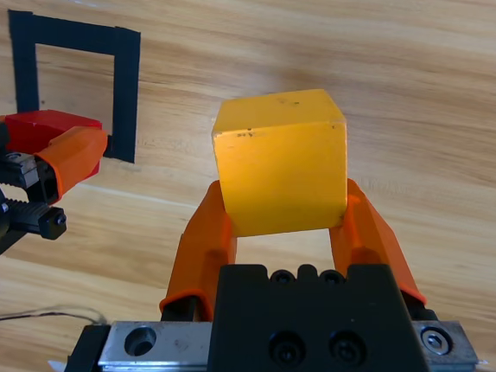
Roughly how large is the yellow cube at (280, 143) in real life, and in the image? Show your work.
True size ~ 5.3 cm
Opposite edges: (275, 94), (290, 231)
Size in the image = sqrt((290 - 275)**2 + (231 - 94)**2) = 138 px
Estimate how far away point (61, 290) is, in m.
0.33
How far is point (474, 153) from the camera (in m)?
0.25
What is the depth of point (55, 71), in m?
0.26
